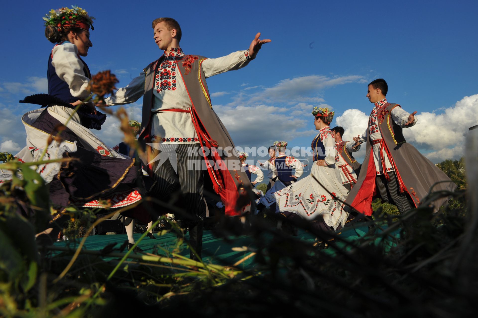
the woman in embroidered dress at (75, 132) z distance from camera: 2.71 metres
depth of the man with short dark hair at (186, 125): 3.31 metres
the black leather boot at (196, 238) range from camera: 3.08 metres
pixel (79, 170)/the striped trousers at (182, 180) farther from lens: the striped trousers at (182, 180)
